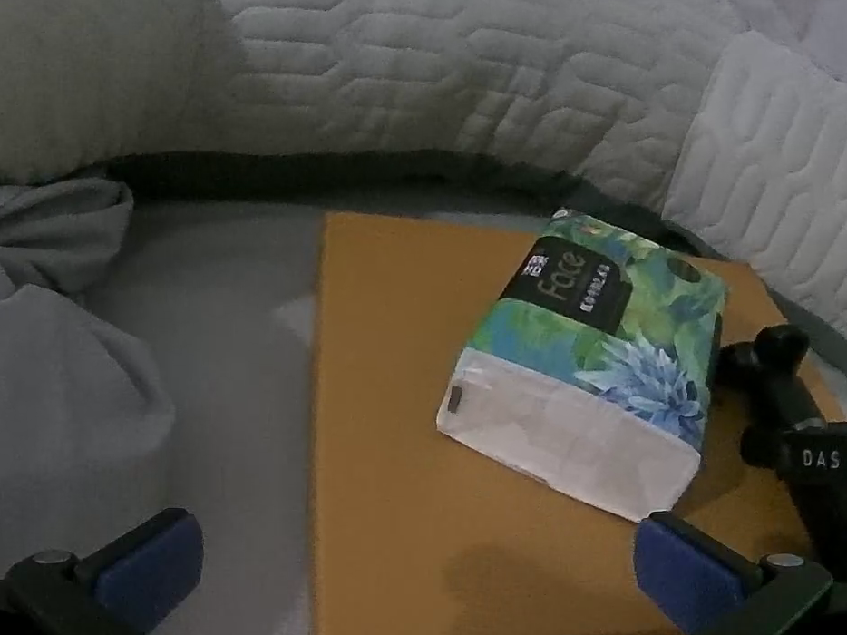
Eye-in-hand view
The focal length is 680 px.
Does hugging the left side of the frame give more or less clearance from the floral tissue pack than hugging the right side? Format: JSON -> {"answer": "more"}
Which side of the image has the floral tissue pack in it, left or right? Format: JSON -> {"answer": "right"}
